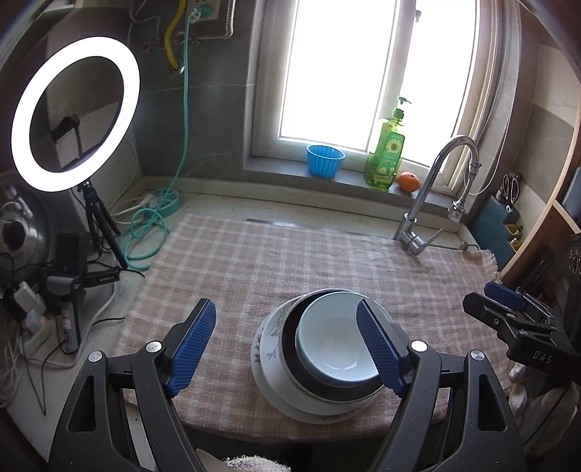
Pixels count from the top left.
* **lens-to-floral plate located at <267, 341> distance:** 27.2 cm
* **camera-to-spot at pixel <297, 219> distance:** 59.9 cm
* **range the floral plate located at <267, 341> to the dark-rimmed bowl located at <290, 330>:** 6.4 cm
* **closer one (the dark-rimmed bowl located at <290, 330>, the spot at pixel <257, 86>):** the dark-rimmed bowl located at <290, 330>
